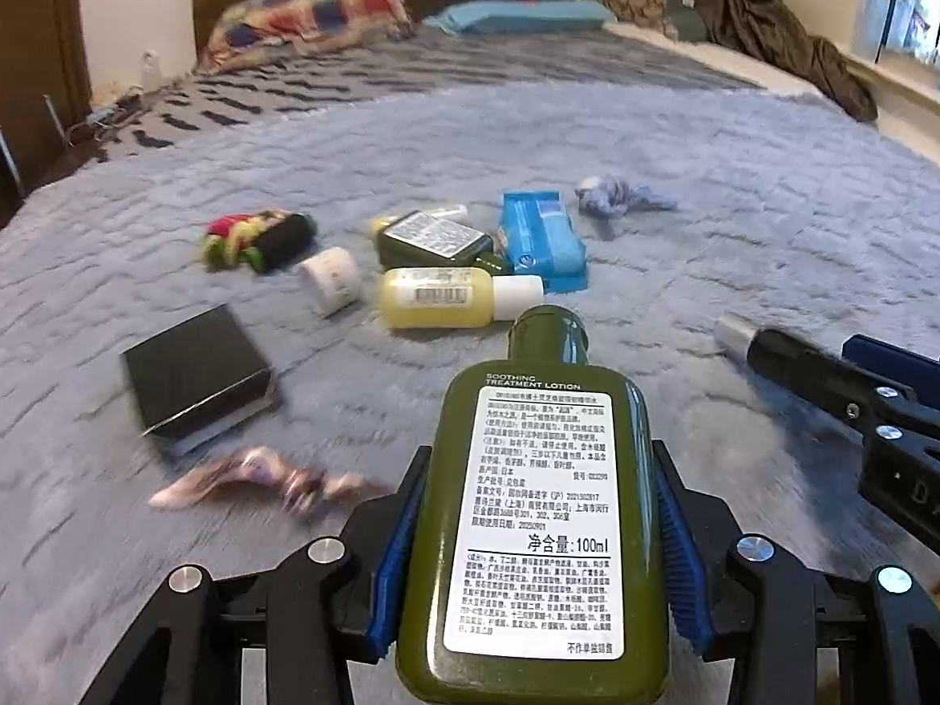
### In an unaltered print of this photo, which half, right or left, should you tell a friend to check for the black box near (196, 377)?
Left.

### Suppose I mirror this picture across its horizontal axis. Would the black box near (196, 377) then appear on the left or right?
Left.

